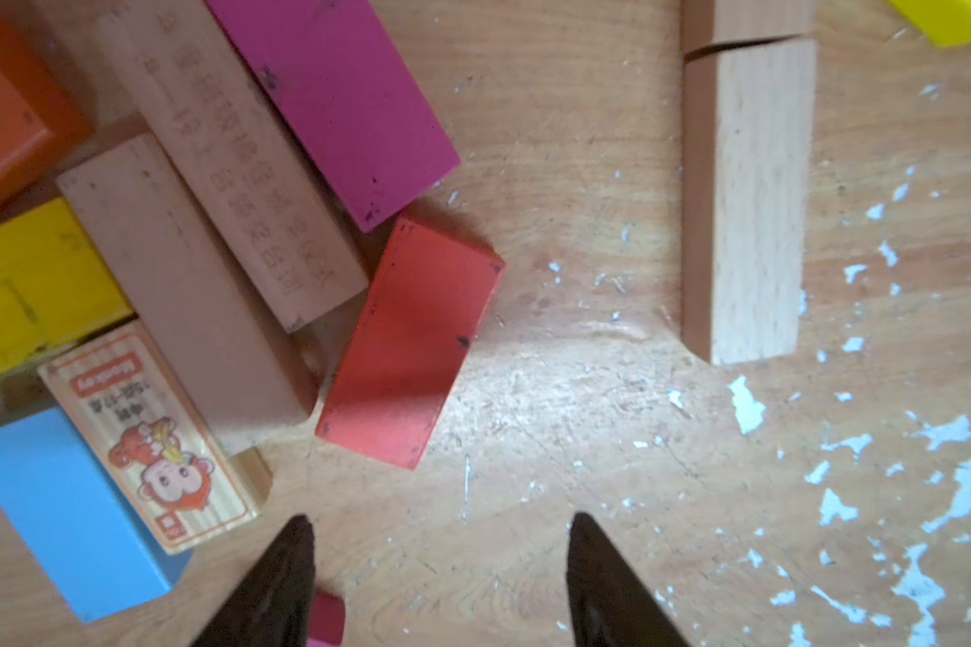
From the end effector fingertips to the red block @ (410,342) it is 0.042 metres.
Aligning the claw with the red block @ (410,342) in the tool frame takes 0.008 metres to the left and 0.023 metres up.
